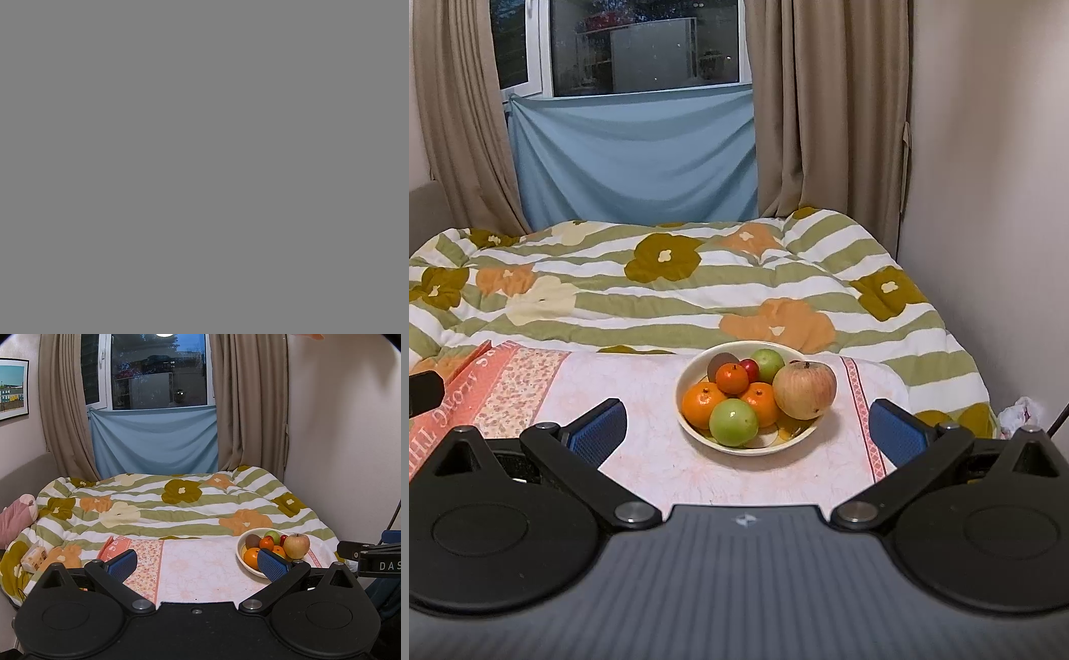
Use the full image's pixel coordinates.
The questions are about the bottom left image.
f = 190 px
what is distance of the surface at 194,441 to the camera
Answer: Roughly 1.589 metres.
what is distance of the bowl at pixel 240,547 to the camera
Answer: Roughly 0.513 metres.
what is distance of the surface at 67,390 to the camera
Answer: Roughly 1.004 metres.
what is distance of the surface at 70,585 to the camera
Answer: Roughly 0.065 metres.
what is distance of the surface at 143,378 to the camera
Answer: Roughly 1.283 metres.
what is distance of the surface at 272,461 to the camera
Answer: Roughly 1.565 metres.
